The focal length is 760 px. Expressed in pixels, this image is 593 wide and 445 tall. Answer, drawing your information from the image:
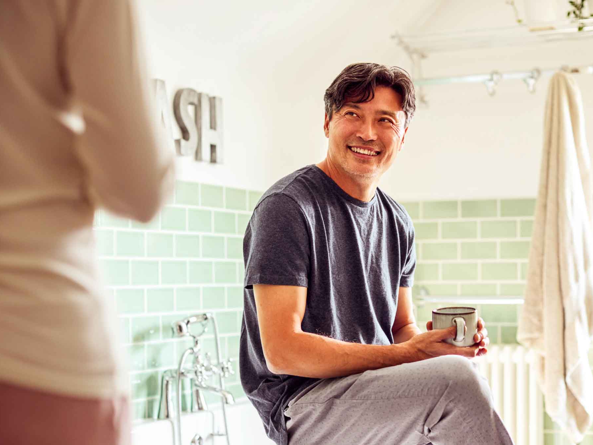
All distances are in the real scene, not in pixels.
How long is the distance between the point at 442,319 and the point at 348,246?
0.34 m

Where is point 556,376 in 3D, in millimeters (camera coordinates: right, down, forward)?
(951, 562, 2720)

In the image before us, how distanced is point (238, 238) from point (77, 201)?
2290mm

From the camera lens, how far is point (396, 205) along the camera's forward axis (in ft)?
6.82

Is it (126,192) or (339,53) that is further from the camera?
(339,53)

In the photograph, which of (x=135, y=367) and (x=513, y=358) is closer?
(x=135, y=367)

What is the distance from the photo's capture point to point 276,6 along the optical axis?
2.90 metres

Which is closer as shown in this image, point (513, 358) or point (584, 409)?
point (584, 409)

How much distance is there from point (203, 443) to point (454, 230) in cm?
164

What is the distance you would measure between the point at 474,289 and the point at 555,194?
3.03 ft

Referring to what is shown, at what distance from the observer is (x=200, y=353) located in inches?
107

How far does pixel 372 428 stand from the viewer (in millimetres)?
1551

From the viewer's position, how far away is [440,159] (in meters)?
3.67

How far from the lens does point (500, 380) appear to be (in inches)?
132

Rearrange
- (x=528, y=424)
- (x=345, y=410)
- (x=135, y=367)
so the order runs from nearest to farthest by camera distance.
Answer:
(x=345, y=410) < (x=135, y=367) < (x=528, y=424)

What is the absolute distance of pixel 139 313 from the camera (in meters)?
2.52

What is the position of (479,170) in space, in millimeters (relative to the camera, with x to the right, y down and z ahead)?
(878, -251, 3600)

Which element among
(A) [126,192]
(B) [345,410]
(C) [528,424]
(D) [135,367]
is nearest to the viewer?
(A) [126,192]

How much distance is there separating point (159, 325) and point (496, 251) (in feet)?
5.70

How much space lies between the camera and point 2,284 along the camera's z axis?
27.7 inches

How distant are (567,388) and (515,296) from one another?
0.81 meters

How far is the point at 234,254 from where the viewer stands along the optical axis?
9.96ft

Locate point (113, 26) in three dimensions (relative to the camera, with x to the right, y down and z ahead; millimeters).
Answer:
(-187, -200, 783)
